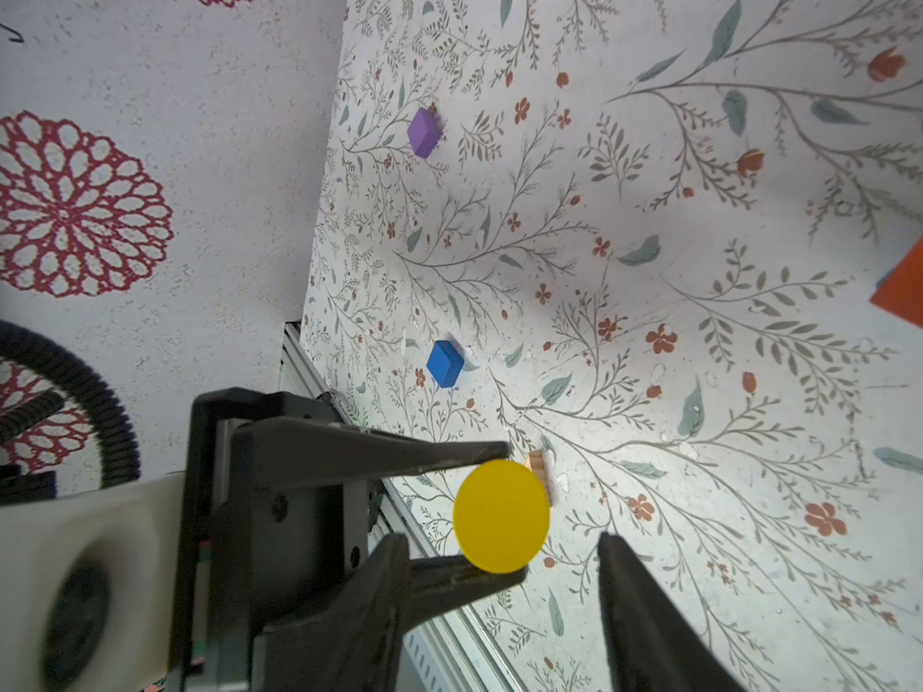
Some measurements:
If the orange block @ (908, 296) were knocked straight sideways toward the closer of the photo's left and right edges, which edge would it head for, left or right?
right
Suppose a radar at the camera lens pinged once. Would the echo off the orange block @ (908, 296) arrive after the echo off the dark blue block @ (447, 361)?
no
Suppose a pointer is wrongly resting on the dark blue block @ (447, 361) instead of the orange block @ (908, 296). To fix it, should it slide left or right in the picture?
right
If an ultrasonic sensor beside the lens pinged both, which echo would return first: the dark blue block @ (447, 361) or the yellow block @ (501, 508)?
the yellow block
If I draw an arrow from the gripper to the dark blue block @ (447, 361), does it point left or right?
left
